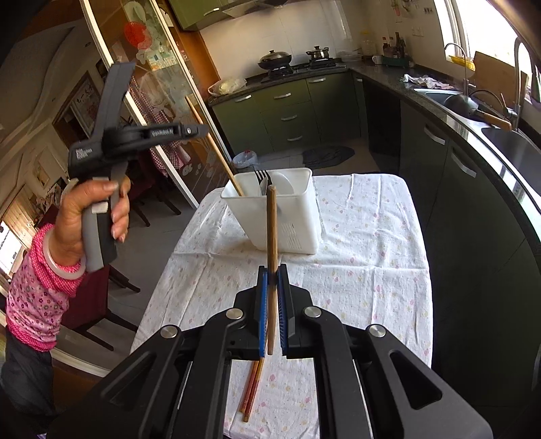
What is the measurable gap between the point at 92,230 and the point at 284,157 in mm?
2033

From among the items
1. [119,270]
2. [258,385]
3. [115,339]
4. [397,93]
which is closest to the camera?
[258,385]

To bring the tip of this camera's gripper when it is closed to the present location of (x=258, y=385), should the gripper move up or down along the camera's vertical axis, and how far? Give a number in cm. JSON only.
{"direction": "down", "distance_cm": 21.9}

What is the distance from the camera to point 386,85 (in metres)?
0.751

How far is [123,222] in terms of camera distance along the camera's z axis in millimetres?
186

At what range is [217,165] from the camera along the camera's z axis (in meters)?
1.735

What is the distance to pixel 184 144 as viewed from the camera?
1309 millimetres

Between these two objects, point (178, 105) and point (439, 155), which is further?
point (178, 105)

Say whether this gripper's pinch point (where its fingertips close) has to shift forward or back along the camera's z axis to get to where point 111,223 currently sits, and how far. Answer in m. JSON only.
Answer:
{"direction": "forward", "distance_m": 0.046}

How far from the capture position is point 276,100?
1.578m

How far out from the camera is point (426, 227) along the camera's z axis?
0.747m

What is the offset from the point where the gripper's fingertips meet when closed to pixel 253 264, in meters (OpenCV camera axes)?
(-0.034, 0.048, 0.292)

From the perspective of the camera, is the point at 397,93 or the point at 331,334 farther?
the point at 397,93

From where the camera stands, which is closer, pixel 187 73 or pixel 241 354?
pixel 241 354

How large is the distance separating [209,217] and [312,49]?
211.3 centimetres

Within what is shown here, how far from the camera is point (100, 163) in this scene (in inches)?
5.32

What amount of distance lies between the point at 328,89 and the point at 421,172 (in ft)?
3.831

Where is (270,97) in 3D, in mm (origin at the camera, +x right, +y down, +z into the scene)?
(12, -1080, 1559)

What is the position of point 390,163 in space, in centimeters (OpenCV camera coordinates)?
(77.6, -38.0, 113.7)

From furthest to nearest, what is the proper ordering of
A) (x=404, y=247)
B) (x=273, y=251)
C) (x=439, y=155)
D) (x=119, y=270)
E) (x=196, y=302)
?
(x=119, y=270) > (x=439, y=155) > (x=196, y=302) > (x=404, y=247) > (x=273, y=251)

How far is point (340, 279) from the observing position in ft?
1.100

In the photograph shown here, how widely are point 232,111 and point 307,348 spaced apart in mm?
1955

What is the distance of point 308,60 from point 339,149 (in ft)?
3.392

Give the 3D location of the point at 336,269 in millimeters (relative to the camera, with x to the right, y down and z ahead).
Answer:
(120, 83, 350)

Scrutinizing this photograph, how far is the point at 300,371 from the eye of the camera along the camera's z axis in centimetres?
25.5

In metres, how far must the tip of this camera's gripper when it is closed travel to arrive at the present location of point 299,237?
0.231

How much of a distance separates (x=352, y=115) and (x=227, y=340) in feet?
6.557
